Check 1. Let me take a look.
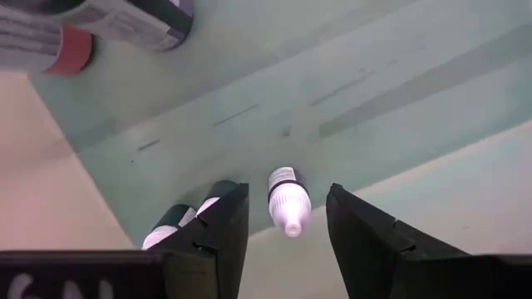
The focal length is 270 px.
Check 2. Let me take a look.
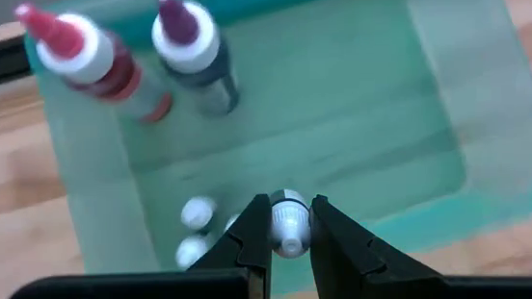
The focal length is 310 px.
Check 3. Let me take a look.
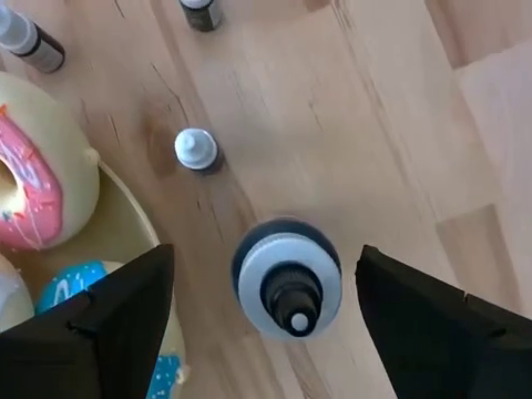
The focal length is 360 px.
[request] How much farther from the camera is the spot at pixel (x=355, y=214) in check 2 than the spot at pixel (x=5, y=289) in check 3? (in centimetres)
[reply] 8 cm
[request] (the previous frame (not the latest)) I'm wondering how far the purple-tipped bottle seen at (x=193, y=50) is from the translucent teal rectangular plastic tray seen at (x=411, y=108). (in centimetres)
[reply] approx. 17 cm
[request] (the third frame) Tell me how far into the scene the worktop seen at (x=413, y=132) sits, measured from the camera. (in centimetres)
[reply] approx. 19 cm
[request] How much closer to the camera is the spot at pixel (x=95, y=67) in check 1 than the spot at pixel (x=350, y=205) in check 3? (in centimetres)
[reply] 6 cm
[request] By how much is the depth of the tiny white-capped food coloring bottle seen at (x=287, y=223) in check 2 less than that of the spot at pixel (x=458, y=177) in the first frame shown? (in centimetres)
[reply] 5 cm
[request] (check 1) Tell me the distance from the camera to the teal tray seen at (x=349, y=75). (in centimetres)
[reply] approx. 13 cm
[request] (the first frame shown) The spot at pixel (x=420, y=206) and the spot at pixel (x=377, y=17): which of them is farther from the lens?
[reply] the spot at pixel (x=420, y=206)
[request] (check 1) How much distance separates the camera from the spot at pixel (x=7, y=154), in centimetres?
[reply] approx. 14 cm
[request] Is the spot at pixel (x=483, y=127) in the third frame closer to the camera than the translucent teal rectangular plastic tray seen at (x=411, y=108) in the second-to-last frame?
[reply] yes
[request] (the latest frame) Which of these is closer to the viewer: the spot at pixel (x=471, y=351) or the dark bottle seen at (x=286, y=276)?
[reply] the spot at pixel (x=471, y=351)
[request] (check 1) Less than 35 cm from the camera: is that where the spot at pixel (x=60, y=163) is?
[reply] yes
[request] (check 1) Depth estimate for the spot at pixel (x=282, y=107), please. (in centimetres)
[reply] approx. 14 cm
